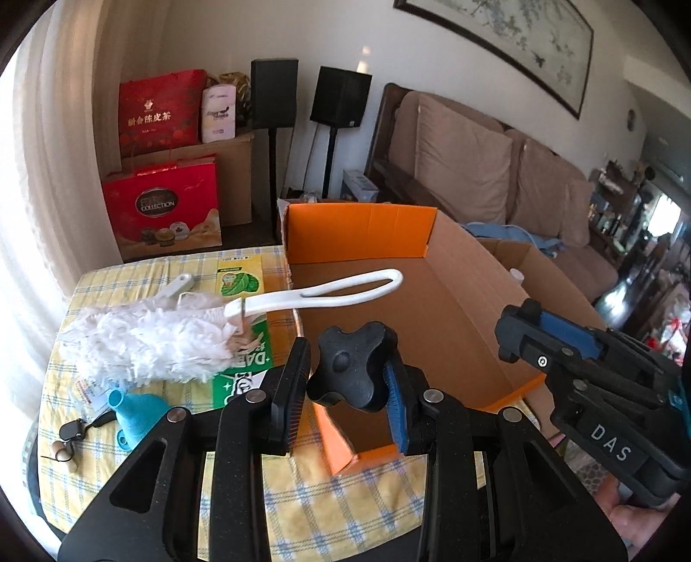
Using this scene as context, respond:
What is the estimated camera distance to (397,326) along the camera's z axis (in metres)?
0.32

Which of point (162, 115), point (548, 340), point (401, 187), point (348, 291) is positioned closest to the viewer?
point (548, 340)

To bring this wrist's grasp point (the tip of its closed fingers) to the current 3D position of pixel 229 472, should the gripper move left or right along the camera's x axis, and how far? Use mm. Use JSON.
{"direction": "left", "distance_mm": 26}

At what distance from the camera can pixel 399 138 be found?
3.104 ft

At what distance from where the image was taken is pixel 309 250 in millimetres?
368

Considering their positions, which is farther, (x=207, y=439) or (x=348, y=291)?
(x=348, y=291)

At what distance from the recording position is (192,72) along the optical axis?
418 millimetres

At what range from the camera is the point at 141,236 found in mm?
539

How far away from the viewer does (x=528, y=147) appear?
1.01 meters

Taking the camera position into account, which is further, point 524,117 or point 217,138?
point 524,117

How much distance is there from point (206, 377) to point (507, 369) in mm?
330

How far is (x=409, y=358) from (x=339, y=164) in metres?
1.01

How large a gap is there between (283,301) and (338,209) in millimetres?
188

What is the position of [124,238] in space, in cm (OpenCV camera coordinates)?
(-56.9, -10.5, 51.6)

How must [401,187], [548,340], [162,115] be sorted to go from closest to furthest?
[548,340], [162,115], [401,187]

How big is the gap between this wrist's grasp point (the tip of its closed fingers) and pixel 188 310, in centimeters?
12.7

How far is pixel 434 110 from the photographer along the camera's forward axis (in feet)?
2.67

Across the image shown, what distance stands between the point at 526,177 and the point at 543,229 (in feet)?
1.09

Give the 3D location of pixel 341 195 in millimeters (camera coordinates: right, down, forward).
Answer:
(-9, -375, 1166)

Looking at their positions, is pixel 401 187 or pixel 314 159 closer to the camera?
pixel 401 187

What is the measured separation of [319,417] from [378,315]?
6.84 inches

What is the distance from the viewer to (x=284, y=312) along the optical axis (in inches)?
12.20

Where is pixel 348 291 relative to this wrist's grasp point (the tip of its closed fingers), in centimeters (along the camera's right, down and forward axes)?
(0.7, -1.9, 22.1)

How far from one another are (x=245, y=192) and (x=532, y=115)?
1656 millimetres

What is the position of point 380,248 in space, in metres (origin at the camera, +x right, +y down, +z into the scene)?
(0.057, -0.047, 0.405)

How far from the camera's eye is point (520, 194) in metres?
1.10

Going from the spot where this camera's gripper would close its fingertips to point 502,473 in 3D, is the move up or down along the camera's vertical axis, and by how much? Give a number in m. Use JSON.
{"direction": "down", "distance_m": 0.017}
